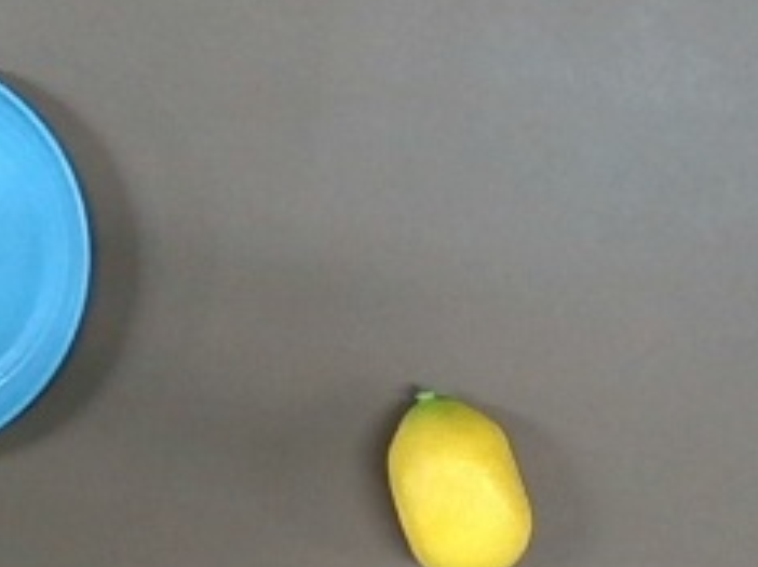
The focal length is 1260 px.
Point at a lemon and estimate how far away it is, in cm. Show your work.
Location: (461, 490)
Endpoints: (392, 509), (521, 466)
Span in pixels = sqrt((521 - 392)^2 + (509 - 466)^2) = 136 px
True span: about 6.2 cm
Depth = focal length * true span / span in pixels = 1260 * 6.2 / 136 = 57.4 cm
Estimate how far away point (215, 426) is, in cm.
61.5
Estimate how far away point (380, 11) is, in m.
0.61
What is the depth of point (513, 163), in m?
0.62
